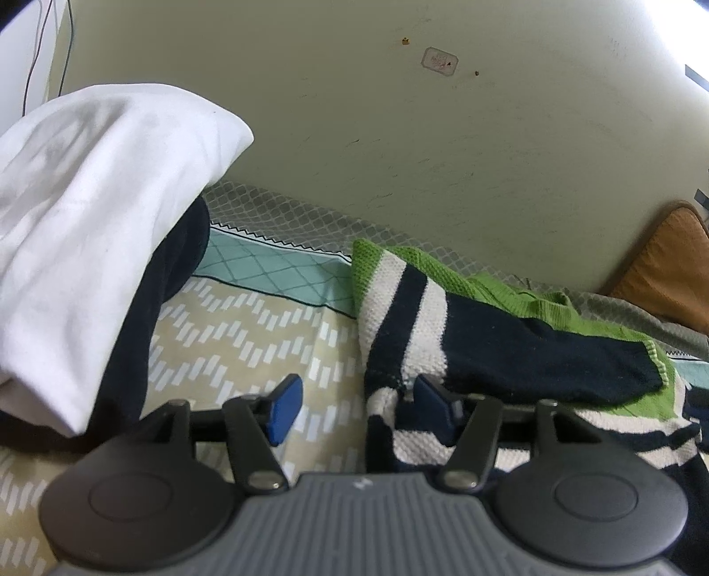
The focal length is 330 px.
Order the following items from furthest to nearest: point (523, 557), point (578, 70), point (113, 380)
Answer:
point (578, 70) → point (113, 380) → point (523, 557)

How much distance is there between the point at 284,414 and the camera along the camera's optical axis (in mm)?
115

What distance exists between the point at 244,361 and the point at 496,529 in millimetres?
158

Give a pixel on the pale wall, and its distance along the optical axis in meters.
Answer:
[399, 146], 0.322 meters

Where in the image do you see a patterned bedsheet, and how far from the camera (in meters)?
(239, 336), 0.191 meters

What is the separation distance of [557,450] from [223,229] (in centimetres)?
30.6

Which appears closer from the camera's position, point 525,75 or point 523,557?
point 523,557

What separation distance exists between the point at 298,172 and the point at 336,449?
11.89 inches

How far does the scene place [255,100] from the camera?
0.30 metres

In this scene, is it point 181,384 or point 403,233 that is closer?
point 181,384

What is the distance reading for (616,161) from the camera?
0.923ft

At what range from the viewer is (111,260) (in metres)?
0.09

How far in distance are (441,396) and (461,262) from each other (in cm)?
26.9

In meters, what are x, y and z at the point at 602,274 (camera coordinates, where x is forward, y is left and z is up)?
(0.366, -0.329, 0.050)

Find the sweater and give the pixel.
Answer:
(399, 310)

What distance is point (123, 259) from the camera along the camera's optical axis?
94 mm

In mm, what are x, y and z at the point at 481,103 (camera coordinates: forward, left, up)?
(282, -125, 216)

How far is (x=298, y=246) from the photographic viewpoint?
305 millimetres

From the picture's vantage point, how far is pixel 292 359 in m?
0.19

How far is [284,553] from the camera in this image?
0.137ft

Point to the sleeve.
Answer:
(544, 358)
